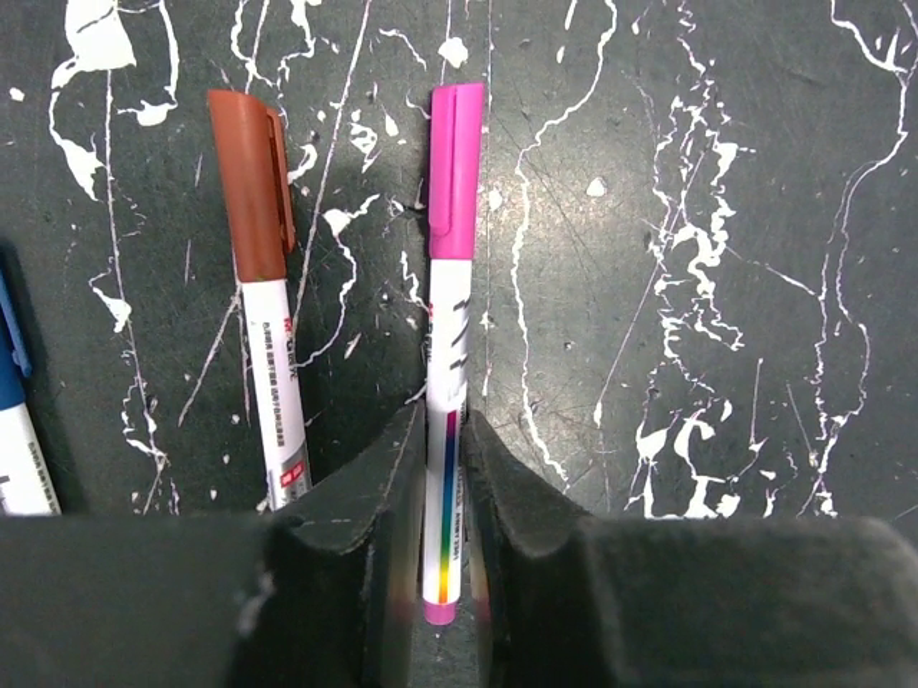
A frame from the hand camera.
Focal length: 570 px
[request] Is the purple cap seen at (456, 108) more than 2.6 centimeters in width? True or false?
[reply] false
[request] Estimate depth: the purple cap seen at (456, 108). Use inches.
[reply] about 4.9 inches
